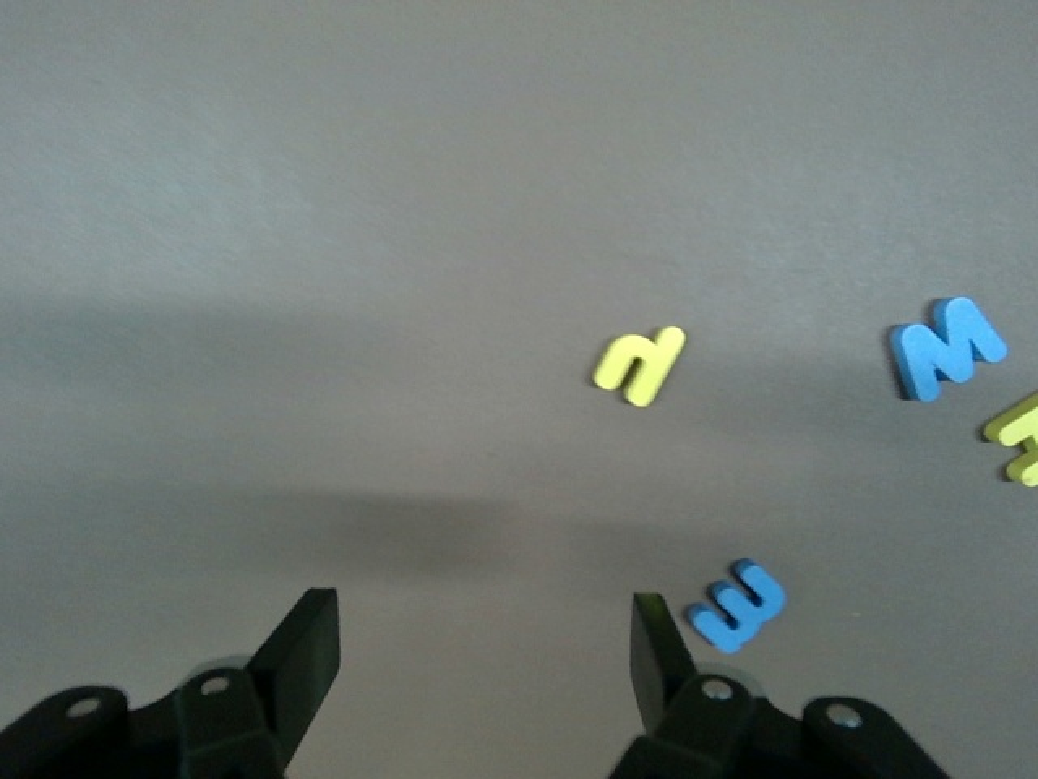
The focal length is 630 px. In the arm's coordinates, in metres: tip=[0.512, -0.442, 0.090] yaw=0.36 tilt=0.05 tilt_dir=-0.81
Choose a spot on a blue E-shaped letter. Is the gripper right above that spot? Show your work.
Blue E-shaped letter: pixel (735, 604)
Spot straight below the gripper: (494, 516)
Offset right in the image ≈ 0.099 m
Offset up in the image ≈ -0.038 m
Image right, in the arm's axes = (cos(yaw), sin(yaw)) = (cos(0.36), sin(0.36)) = (0.936, 0.352)
Image up, in the arm's axes = (-sin(yaw), cos(yaw)) = (-0.352, 0.936)
Move = offset right × image right + offset up × image up = 0.099 × (0.936, 0.352) + (-0.038) × (-0.352, 0.936) = (0.106, -0.001) m
New position = tip + move = (0.512, -0.442) + (0.106, -0.001) = (0.618, -0.443) m
Length of the move = √(0.106² + (-0.001)²) = 0.106 m
Lined up (within 0.02 m)? 0.106 ≥ 0.02, so no
